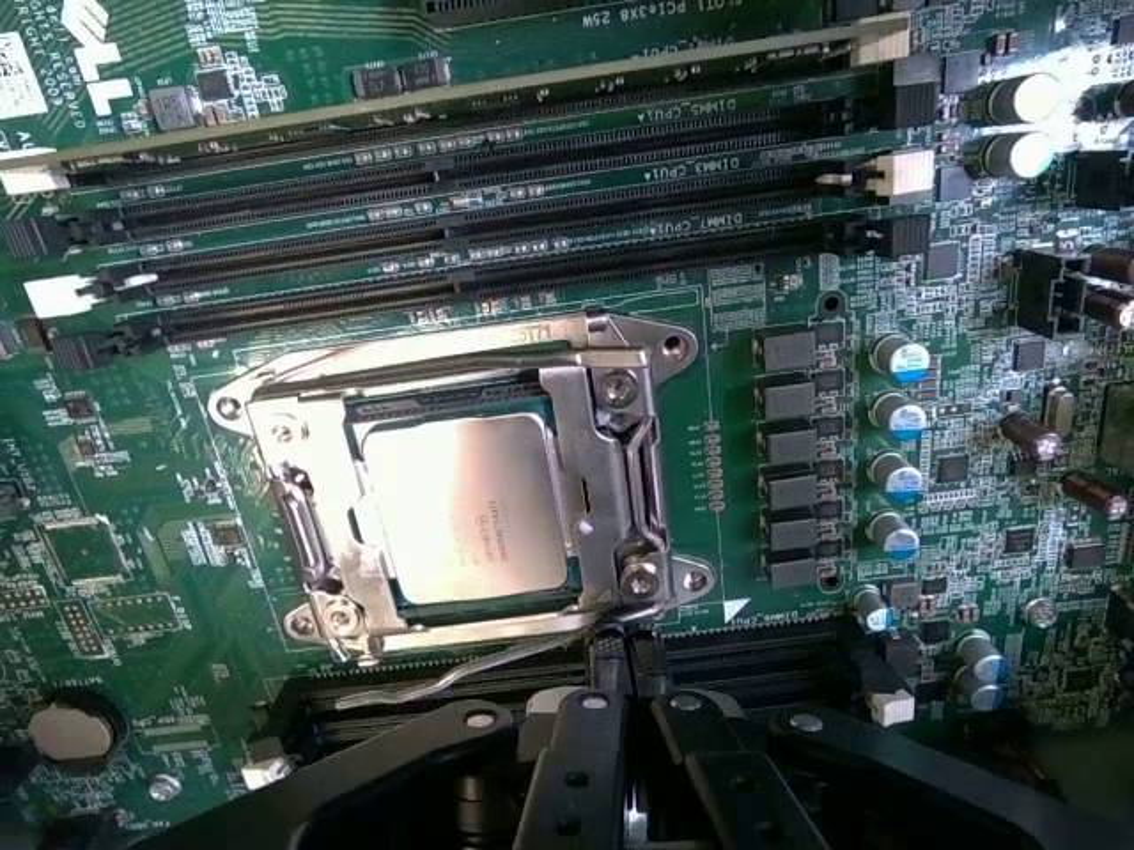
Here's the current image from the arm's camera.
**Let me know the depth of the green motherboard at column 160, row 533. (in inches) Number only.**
6.2

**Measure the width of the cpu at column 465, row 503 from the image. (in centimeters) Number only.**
3.9

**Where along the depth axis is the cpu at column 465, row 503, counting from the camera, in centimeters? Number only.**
14.6

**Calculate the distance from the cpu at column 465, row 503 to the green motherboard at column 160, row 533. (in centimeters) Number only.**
7.3

